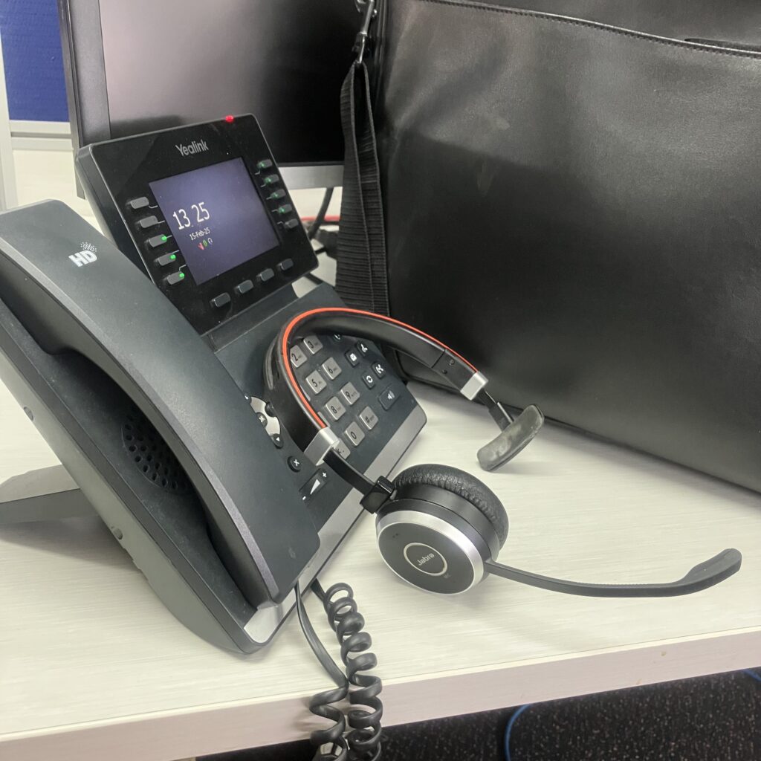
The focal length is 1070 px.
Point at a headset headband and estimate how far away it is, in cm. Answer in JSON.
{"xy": [413, 350], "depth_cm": 55.1}
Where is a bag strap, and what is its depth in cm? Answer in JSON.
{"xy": [360, 195], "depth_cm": 60.2}
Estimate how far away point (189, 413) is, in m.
0.404
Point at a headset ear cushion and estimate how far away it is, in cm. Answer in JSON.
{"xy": [458, 488], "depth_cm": 44.8}
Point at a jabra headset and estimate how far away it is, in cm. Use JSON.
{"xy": [440, 497], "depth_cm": 44.5}
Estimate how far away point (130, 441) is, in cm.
41.5
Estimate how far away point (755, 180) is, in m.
0.482
